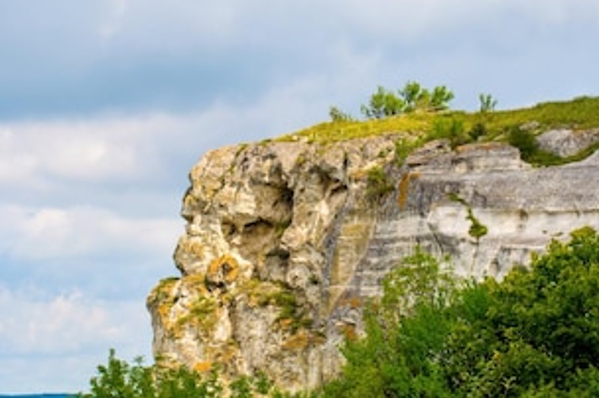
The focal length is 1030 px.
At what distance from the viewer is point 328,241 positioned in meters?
70.6

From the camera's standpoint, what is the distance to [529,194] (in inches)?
2323

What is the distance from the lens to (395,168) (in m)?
68.6

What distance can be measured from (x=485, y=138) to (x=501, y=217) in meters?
10.2

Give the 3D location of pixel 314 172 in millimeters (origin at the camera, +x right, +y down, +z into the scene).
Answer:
(1090, -1924, 74303)

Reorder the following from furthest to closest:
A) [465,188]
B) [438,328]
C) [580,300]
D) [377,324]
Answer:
[465,188] > [377,324] > [438,328] > [580,300]

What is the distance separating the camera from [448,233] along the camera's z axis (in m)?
61.9

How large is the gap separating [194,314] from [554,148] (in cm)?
2827

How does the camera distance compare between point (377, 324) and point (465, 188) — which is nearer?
point (377, 324)

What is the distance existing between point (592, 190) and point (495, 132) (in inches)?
567

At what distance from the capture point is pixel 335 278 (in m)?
68.3

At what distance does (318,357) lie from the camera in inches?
2625

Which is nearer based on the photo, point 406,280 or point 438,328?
point 438,328

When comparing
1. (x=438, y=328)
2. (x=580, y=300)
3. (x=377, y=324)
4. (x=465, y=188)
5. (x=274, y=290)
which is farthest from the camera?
(x=274, y=290)

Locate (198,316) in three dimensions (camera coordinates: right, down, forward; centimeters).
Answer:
(-724, 841, 7442)

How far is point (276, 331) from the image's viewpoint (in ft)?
235

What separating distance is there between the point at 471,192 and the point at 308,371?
16.5m

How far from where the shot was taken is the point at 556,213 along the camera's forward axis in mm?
56310

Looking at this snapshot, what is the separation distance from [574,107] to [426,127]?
10645 millimetres

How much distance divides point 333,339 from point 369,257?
5710mm

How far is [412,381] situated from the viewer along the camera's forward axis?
34715mm

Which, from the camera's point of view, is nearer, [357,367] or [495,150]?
[357,367]

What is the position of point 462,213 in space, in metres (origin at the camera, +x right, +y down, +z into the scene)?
(9.88, 0.90, 61.91)
